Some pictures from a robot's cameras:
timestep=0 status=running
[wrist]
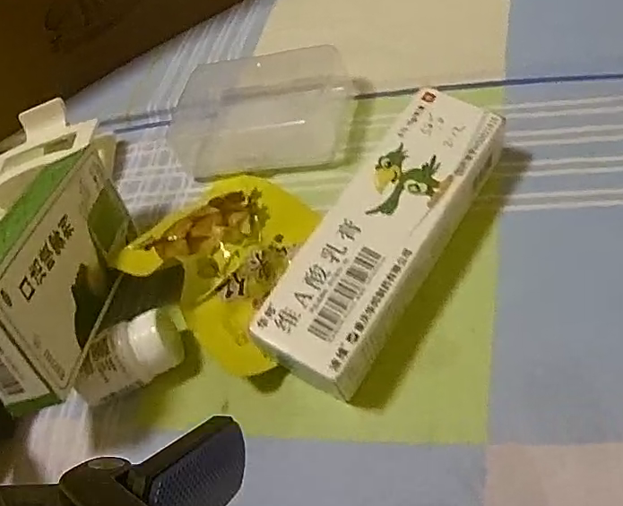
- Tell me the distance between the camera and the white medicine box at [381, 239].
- 24.2 centimeters, roughly.
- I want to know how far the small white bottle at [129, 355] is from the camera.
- Estimated at 26.7 centimeters.
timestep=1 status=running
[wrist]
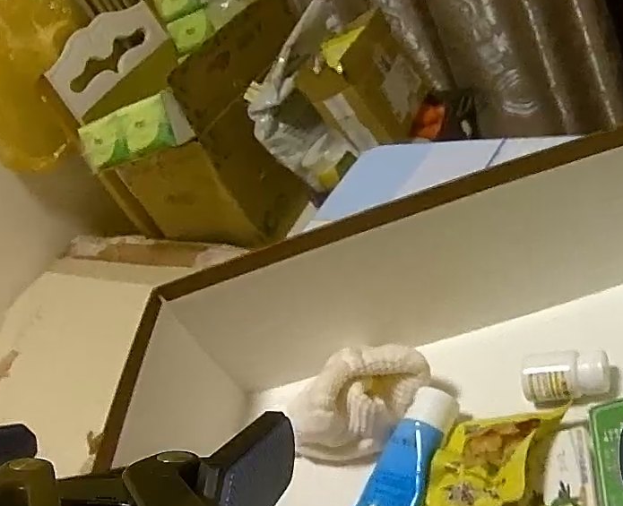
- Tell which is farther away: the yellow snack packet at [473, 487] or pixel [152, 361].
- Pixel [152, 361] is deeper.
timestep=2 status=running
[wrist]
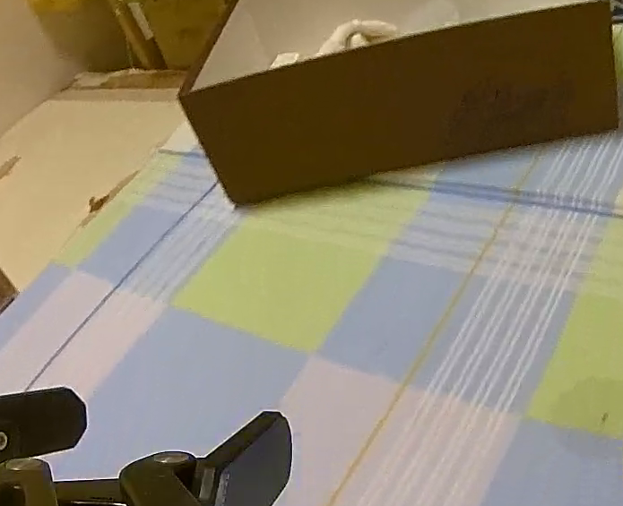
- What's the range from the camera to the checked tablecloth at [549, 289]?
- The camera is 40.4 centimeters from the checked tablecloth at [549, 289].
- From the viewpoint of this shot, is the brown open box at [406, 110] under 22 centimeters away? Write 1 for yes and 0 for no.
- 0
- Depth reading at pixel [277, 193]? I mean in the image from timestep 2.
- It's 57.9 centimeters away.
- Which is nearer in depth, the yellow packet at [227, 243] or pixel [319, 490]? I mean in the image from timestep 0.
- pixel [319, 490]
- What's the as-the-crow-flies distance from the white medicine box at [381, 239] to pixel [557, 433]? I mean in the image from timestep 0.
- That's roughly 9.2 centimeters.
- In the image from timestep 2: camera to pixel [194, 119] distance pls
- About 53.2 centimeters from the camera.
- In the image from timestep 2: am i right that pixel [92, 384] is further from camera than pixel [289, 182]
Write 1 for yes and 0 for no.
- 0
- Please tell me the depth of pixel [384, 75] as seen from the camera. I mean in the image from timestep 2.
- Estimated at 48.8 centimeters.
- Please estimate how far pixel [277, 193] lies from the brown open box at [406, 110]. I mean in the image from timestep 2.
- approx 13.8 centimeters
